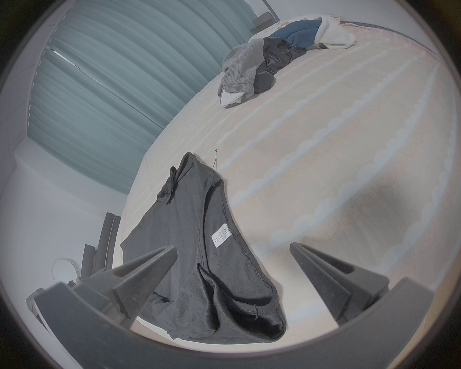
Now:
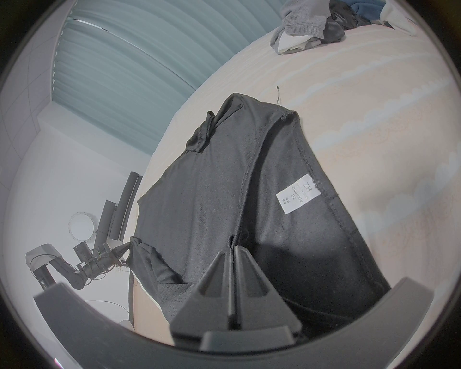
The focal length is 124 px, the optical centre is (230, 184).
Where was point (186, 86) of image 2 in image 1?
[153, 125]
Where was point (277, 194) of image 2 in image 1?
[212, 236]
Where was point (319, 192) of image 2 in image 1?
[231, 233]
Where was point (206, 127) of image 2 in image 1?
[170, 184]
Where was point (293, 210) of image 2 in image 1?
[220, 245]
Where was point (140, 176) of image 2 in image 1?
[117, 217]
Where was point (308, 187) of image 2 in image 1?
[226, 230]
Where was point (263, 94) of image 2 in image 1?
[208, 153]
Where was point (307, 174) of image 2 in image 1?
[225, 223]
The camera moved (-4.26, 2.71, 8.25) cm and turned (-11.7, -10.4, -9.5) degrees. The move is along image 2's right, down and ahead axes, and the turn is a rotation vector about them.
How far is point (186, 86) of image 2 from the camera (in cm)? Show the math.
Match in image 1: (153, 125)
Lens distortion: too large to triangulate
Estimated depth ≈ 117.8 cm
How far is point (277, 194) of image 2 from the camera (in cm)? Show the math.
Match in image 1: (212, 236)
Lens distortion: small
With the camera's turn undone = (212, 236) rotated by (11.7, 10.4, 9.5) degrees = (229, 206)
Shift in x = 229 - 277 = -48 px
Pixels from centre = 229 - 230 = -1 px
Depth = (focal length * move right - pixels from centre * move ahead) / shift = (124 * (-4.26) - (-1) * 8.25) / (-48) = (-528.24 - (-8.25)) / (-48) = -519.99 / (-48) = 10.8 cm
